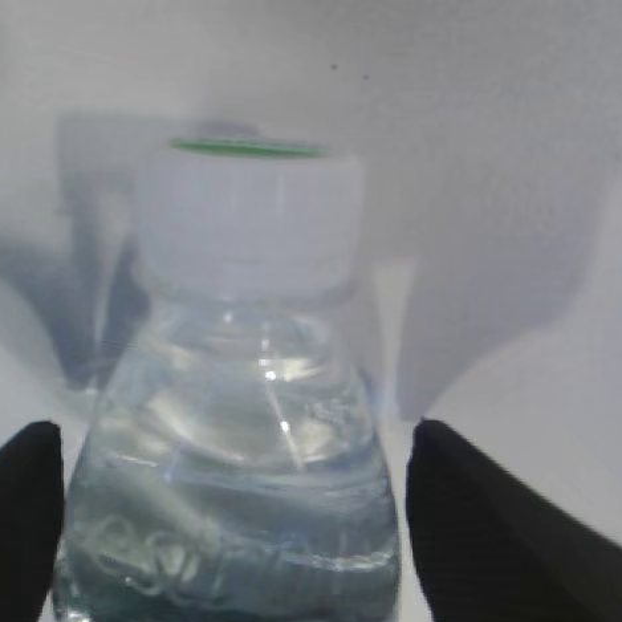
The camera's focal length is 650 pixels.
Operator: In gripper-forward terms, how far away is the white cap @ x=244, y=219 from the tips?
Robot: Roughly 15 millimetres
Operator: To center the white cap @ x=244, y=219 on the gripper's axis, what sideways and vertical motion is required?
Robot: 1 millimetre right and 43 millimetres up
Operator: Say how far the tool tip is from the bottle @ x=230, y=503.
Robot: Roughly 9 millimetres
